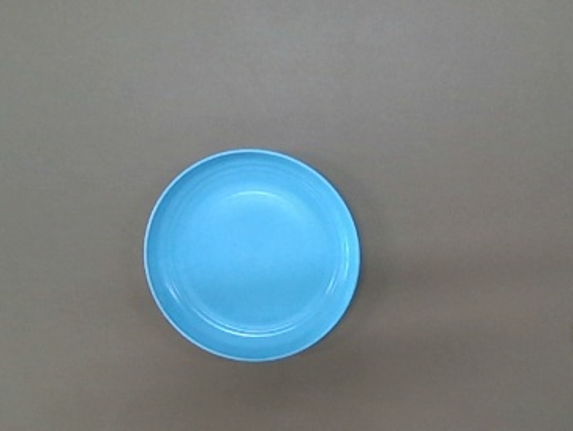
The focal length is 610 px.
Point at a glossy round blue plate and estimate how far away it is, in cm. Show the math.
Position in the image: (251, 256)
Endpoints: (144, 255), (360, 255)
Size in the image = 360 - 144 = 216 px
Physical size ≈ 19.8 cm
Depth = focal length · physical size / size in the image = 610 · 19.8 / 216 = 55.9 cm
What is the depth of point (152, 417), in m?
0.610
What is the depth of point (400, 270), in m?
0.579
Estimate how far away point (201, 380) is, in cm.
60.2
